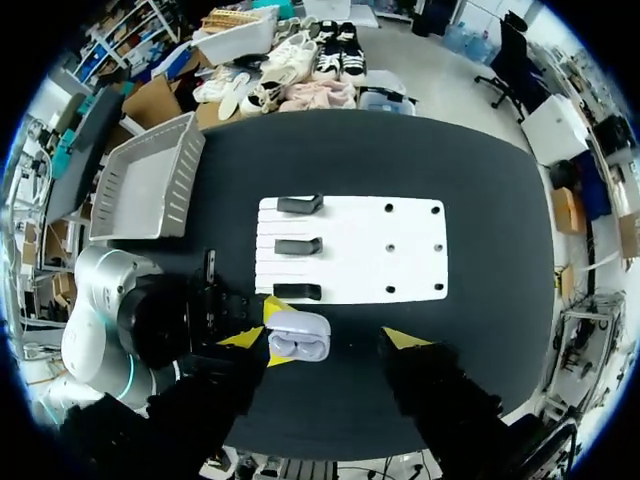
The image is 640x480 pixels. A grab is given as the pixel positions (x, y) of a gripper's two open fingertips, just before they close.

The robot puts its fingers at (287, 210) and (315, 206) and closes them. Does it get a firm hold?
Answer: No

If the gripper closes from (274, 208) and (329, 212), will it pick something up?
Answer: Yes

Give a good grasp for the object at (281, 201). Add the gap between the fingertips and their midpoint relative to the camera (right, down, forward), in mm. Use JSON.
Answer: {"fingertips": [[301, 222], [302, 194]], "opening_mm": 42, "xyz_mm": [-34, -64, 307]}

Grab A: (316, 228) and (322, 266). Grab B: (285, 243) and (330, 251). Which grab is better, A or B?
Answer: A

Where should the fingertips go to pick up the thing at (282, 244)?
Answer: [[300, 234], [300, 263]]

